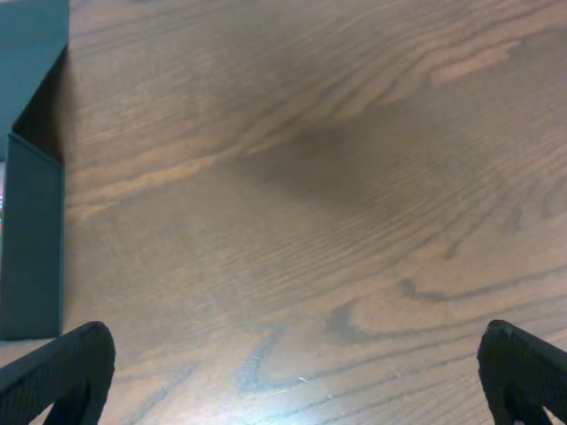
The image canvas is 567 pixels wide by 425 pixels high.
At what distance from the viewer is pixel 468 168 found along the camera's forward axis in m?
0.394

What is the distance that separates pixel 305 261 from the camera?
37.7 centimetres

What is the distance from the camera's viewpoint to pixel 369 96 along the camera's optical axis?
42.3 centimetres

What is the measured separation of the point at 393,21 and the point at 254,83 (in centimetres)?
18.3

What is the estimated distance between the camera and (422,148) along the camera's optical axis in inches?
15.85

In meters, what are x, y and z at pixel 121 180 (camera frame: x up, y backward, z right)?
(0.035, -0.411, -0.173)

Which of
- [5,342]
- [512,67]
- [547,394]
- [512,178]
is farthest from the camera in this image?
[512,67]

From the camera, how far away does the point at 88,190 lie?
1.344 feet

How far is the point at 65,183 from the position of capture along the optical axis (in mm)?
413

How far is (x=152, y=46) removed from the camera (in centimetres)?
45.7

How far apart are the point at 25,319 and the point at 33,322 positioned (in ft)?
0.035

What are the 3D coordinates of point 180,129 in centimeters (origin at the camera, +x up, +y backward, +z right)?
(9.2, -42.4, -11.4)

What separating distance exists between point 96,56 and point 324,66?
27.2 cm

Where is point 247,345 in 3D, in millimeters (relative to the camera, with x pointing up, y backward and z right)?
(-124, -358, -33)

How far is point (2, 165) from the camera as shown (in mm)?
363

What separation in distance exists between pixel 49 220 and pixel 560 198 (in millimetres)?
511

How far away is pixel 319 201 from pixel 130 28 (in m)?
0.317

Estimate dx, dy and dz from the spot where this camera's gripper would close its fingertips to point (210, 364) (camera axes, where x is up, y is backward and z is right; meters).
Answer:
(-0.106, -0.260, -0.069)

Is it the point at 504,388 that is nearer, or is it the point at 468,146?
the point at 504,388

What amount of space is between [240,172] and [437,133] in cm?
21.5

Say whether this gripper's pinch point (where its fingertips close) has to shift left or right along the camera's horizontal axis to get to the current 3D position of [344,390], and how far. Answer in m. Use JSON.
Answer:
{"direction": "right", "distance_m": 0.053}

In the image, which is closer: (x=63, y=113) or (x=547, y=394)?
(x=547, y=394)

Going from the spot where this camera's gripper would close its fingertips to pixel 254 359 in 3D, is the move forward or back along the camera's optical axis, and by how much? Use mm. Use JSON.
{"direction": "forward", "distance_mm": 259}

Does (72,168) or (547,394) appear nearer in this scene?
(547,394)

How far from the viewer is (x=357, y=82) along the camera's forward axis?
0.429 metres

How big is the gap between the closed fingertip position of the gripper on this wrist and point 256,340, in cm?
27.8

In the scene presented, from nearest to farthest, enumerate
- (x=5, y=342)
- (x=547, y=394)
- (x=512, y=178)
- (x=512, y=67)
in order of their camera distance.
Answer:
(x=547, y=394) → (x=5, y=342) → (x=512, y=178) → (x=512, y=67)
